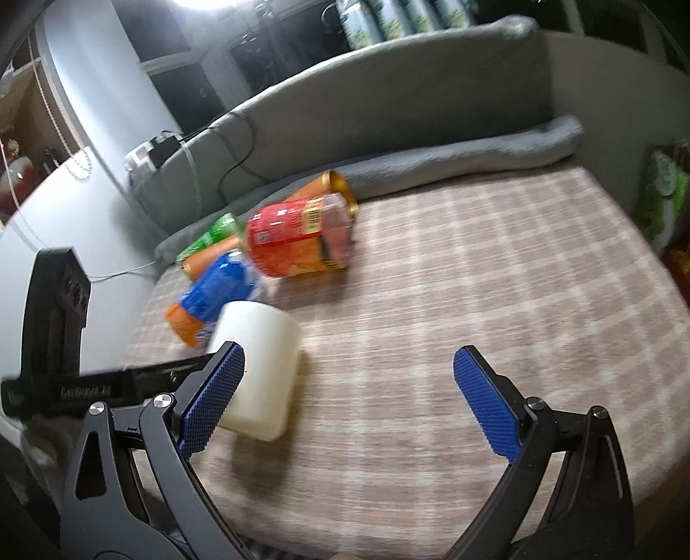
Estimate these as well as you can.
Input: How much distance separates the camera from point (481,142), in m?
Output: It's about 0.275 m away.
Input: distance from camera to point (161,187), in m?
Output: 0.441 m or so.
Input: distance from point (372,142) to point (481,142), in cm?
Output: That's roughly 15.5 cm.
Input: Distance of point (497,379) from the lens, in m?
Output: It's roughly 0.079 m from the lens.
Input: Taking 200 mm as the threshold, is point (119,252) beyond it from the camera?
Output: Yes
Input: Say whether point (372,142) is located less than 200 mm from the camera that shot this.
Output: No
